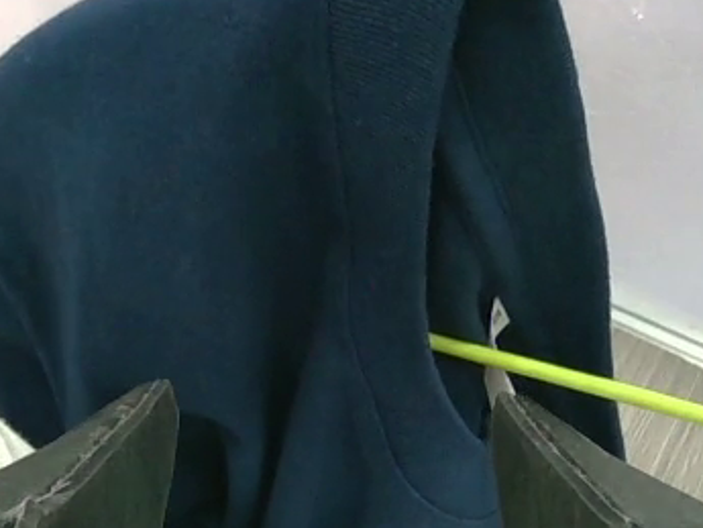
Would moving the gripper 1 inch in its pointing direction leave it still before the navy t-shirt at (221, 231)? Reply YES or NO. YES
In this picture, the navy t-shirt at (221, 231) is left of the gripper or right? left
